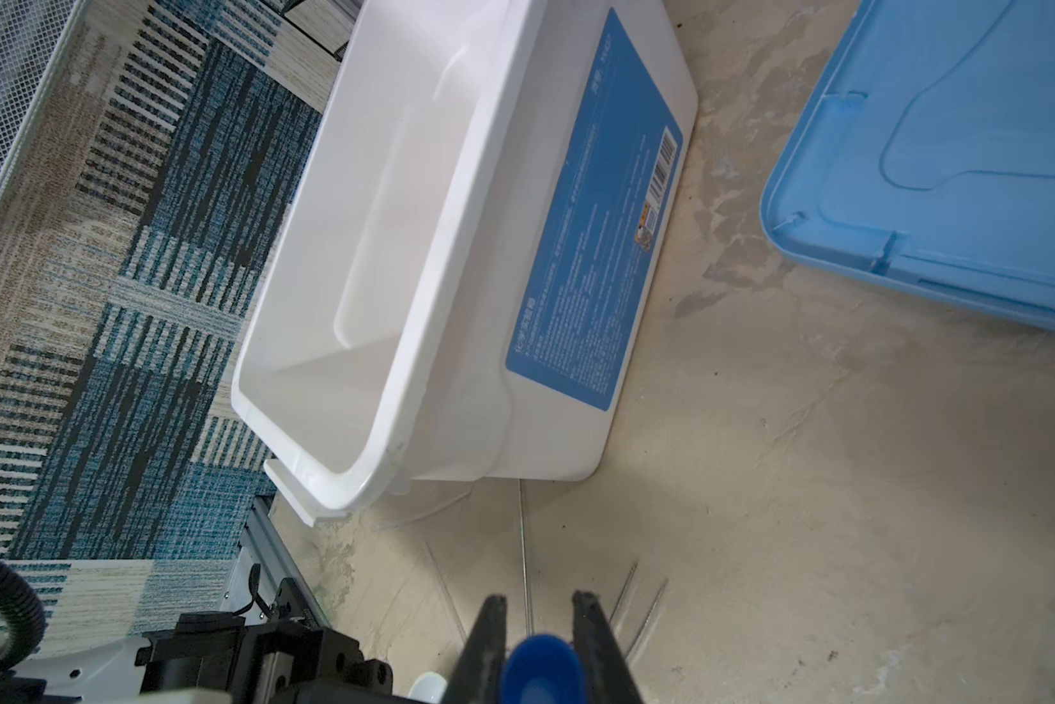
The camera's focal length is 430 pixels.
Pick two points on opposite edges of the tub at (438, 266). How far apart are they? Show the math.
Real span ≈ 26.8 cm
Edges: (291, 208), (644, 307)
Span in the image = √((644 − 291)² + (307 − 208)²) = 367 px
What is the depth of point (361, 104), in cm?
34.9
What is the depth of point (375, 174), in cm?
36.4
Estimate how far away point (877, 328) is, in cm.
21.0
